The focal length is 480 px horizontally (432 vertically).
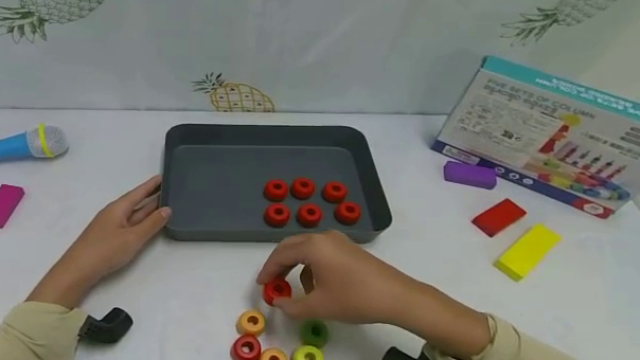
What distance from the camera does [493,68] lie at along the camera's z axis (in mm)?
620

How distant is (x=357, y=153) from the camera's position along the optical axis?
0.684 m

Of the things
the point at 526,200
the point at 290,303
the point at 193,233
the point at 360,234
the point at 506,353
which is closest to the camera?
the point at 506,353

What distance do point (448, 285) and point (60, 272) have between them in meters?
0.414

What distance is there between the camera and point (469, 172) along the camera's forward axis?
0.708m

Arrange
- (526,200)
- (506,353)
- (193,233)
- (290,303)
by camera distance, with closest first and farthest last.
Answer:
(506,353) → (290,303) → (193,233) → (526,200)

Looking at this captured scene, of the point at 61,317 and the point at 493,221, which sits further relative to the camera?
the point at 493,221

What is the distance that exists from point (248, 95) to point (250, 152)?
0.371 feet

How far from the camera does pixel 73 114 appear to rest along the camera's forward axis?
2.108ft

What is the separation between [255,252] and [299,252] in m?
0.140

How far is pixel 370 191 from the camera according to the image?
65.2 cm

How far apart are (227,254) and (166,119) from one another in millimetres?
255

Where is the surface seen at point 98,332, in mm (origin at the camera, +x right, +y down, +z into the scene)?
(-210, 165, 442)

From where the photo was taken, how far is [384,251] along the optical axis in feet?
1.986

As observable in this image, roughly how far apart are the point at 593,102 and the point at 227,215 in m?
0.423

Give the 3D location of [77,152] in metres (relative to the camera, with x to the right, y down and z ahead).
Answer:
(-0.324, -0.040, 0.602)

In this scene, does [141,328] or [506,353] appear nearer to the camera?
[506,353]

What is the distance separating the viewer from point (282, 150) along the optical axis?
2.153ft

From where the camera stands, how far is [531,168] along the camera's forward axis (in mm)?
691

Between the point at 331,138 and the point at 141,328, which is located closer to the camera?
the point at 141,328

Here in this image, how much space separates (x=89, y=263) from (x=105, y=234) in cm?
3.6

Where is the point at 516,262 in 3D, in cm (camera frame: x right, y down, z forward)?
(21.5, 10.2, 62.4)

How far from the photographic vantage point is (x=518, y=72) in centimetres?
61.0
